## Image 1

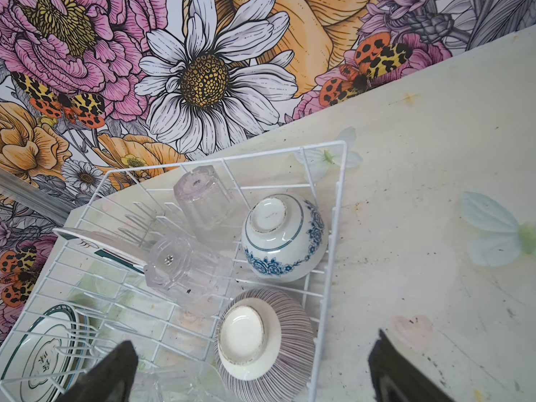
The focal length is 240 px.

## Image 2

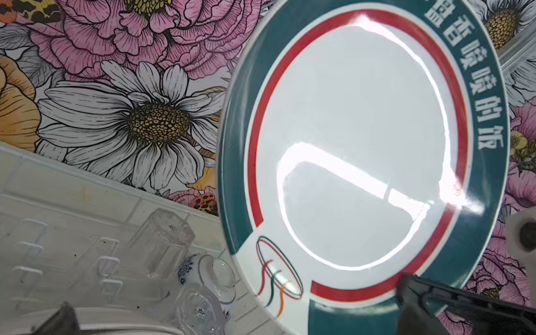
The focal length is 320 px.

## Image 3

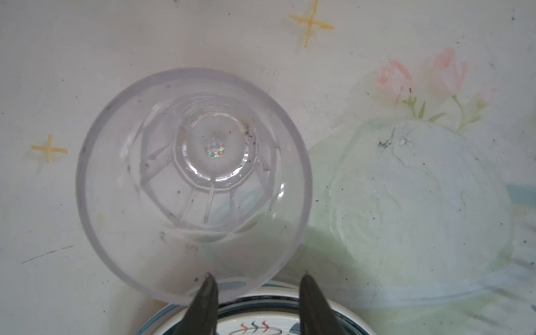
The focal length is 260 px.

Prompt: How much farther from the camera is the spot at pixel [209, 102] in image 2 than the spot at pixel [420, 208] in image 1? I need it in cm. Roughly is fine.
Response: 26 cm.

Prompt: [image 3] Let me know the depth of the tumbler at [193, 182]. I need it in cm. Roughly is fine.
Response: 18 cm.

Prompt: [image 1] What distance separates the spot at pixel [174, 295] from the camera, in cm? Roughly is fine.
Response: 26 cm.

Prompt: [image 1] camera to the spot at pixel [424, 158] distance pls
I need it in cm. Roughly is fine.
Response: 34 cm.

